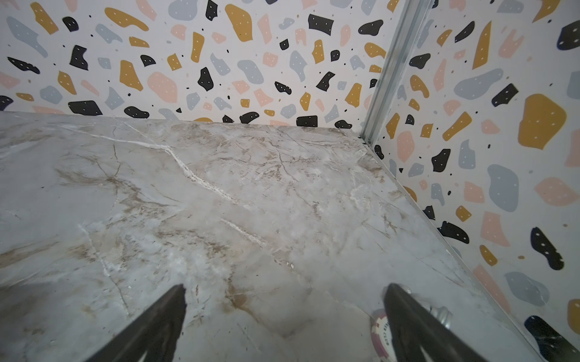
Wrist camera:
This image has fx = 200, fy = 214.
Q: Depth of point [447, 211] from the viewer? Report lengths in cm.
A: 35.1 cm.
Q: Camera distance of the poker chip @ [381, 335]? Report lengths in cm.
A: 18.1 cm.
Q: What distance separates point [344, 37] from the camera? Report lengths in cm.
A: 43.1 cm.
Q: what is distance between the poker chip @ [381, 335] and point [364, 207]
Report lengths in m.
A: 0.163 m.
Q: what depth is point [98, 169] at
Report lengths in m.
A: 0.308 m.
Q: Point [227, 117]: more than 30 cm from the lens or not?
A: Yes.
